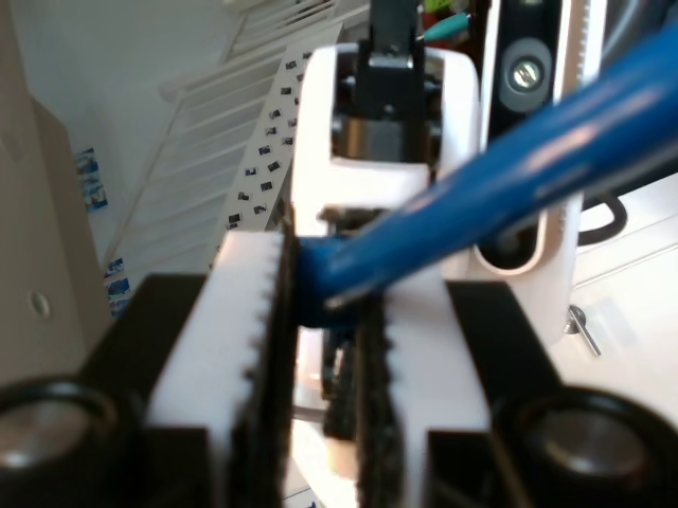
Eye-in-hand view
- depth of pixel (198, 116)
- 11.7 feet
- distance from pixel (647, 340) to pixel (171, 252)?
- 9.0 feet
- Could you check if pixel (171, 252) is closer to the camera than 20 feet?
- yes
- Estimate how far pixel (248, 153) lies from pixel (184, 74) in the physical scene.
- 1.8 feet
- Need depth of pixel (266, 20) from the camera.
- 11.6 feet
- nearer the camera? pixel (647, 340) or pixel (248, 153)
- pixel (647, 340)
